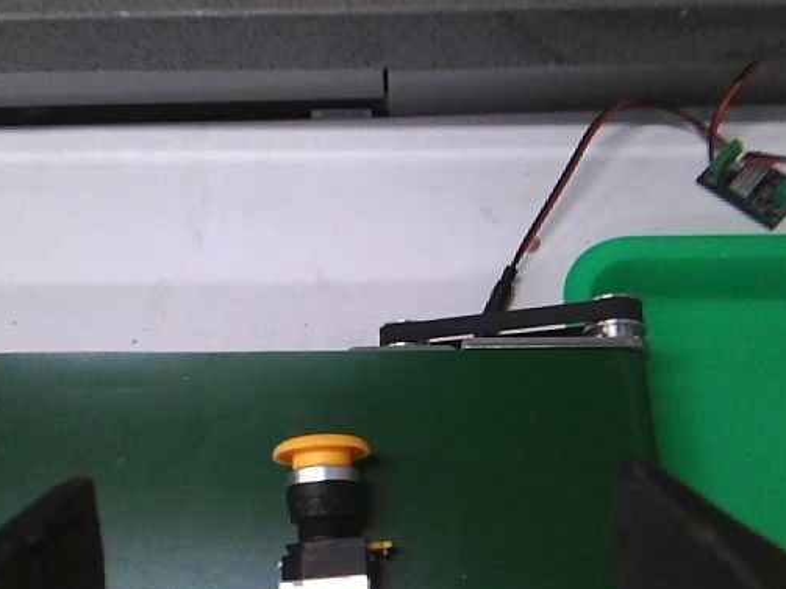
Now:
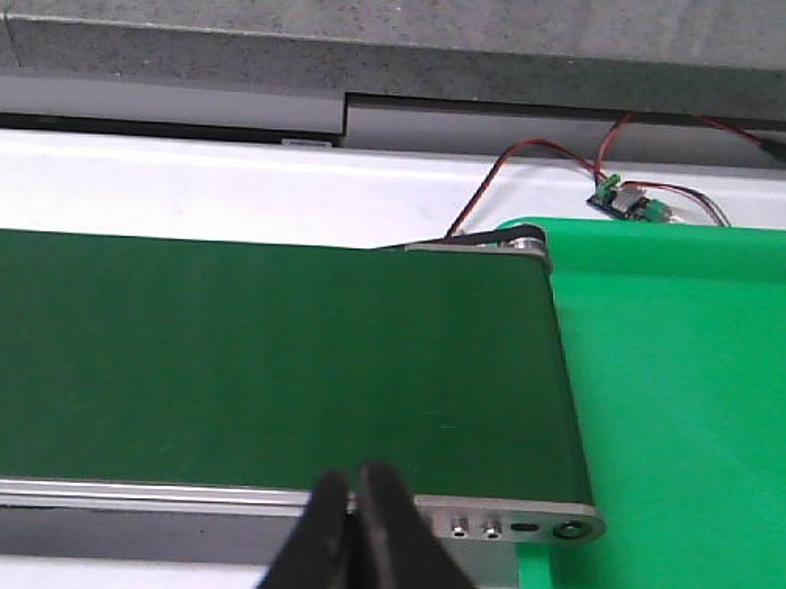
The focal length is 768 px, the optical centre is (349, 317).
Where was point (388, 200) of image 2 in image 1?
[444, 197]
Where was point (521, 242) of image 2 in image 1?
[611, 326]
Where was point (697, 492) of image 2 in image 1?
out of view
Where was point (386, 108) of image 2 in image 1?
[437, 71]
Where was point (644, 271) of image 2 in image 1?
[772, 291]
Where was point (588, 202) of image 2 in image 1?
[699, 181]
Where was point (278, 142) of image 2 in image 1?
[307, 116]
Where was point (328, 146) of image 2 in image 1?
[369, 115]
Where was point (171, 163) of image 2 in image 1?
[181, 162]
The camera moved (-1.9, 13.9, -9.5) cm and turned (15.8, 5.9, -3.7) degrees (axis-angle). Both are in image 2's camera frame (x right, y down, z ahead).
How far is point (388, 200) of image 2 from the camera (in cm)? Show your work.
In image 1: (444, 197)
Lens distortion: small
With the camera's turn undone = (444, 197) rotated by (-15.8, -5.9, 3.7) degrees = (364, 414)
Shift in y = 414 - 200 = 214 px
Pixels from centre = 414 - 317 = 97 px
Depth = (focal length * move down - pixels from centre * move ahead) / shift = (768 * 13.9 - 97 * (-9.5)) / 214 = (10675.2 - (-921.5)) / 214 = 11596.7 / 214 = 54.2 cm
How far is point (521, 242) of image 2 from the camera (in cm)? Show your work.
In image 1: (611, 326)
Lens distortion: small
With the camera's turn undone = (611, 326) rotated by (-15.8, -5.9, 3.7) degrees = (527, 556)
Shift in y = 556 - 242 = 314 px
Pixels from centre = 556 - 317 = 239 px
Depth = (focal length * move down - pixels from centre * move ahead) / shift = (768 * 13.9 - 239 * (-9.5)) / 314 = (10675.2 - (-2270.5)) / 314 = 12945.7 / 314 = 41.2 cm
